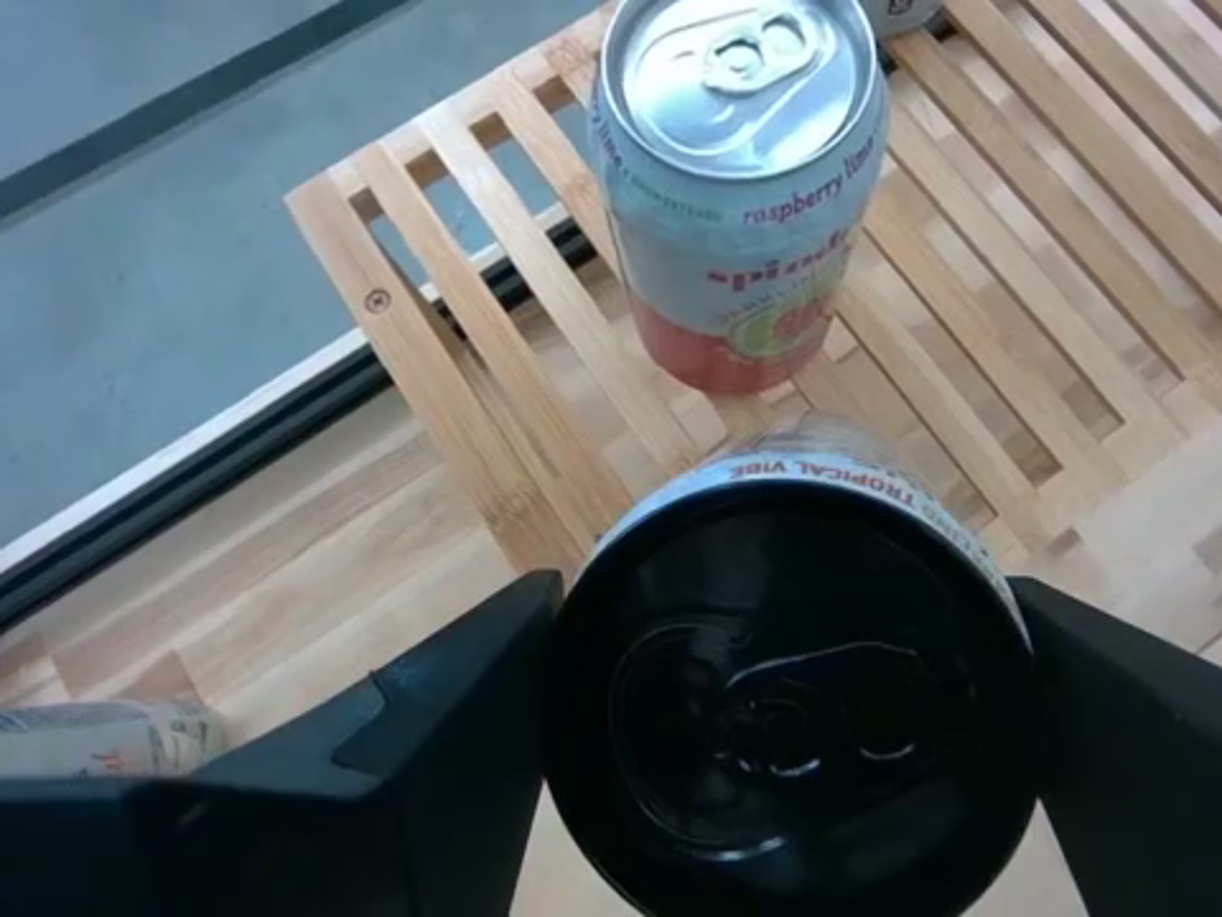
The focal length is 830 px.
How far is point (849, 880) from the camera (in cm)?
8.9
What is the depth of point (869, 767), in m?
0.089
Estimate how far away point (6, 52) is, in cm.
150.4
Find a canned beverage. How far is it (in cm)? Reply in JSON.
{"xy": [739, 113], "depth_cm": 16.0}
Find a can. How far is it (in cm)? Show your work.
Pixel: (790, 727)
Opposite edges: (548, 664), (1032, 664)
Size in the image = 1032 - 548 = 484 px
Physical size: about 5.4 cm
Depth = focal length * physical size / size in the image = 830 * 5.4 / 484 = 9.3 cm
